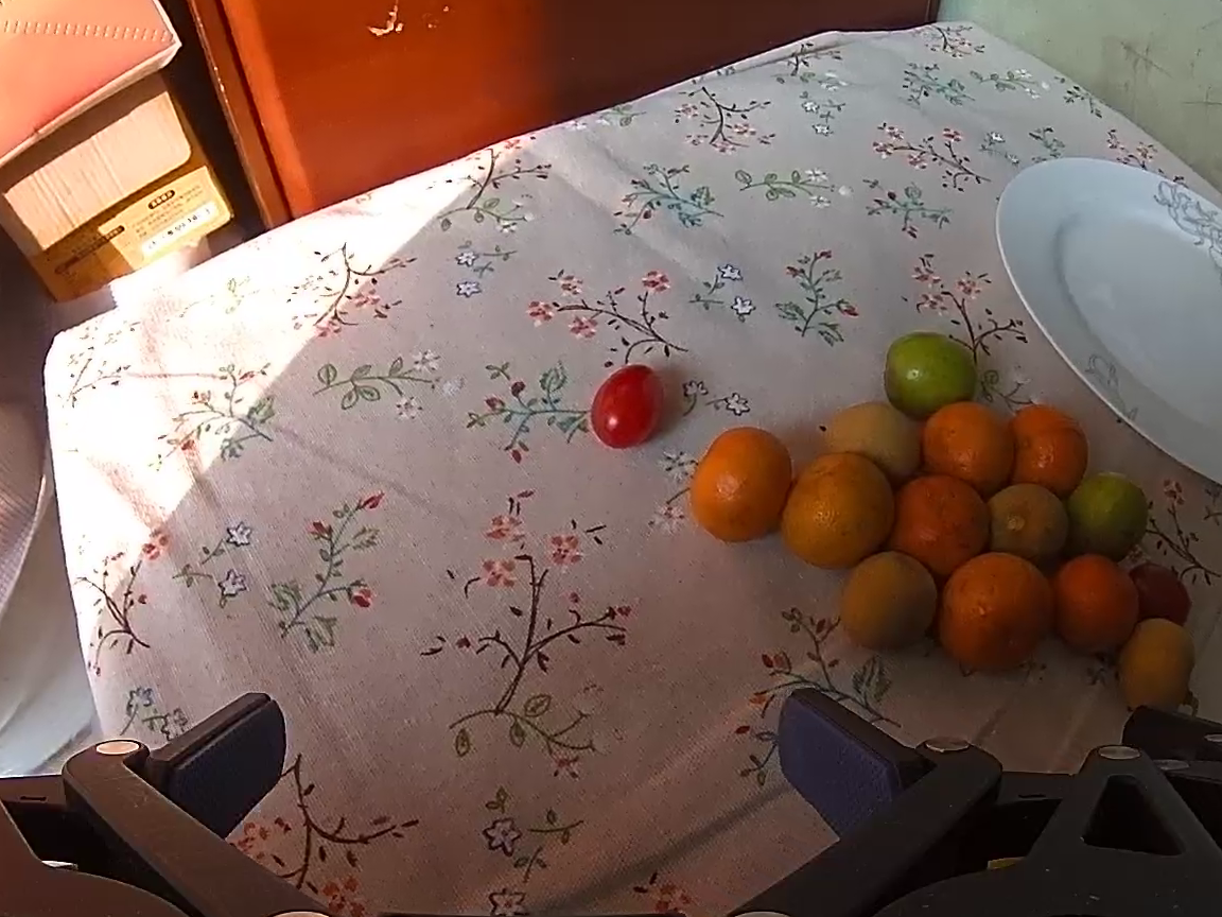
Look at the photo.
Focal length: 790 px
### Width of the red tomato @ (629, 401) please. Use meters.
0.022 m.

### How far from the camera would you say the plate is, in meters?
0.265 m.

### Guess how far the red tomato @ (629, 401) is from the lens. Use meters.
0.240 m.

